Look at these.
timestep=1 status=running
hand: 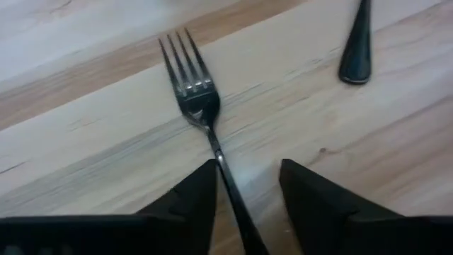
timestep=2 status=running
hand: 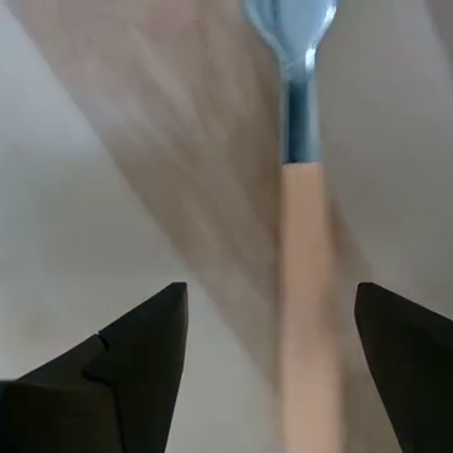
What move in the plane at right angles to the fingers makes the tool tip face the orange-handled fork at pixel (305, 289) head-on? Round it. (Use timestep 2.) 0.01 m to the right; 0.00 m up
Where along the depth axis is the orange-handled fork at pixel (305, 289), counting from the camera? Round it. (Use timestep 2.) 0.11 m
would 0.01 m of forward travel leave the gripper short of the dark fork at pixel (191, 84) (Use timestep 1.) yes
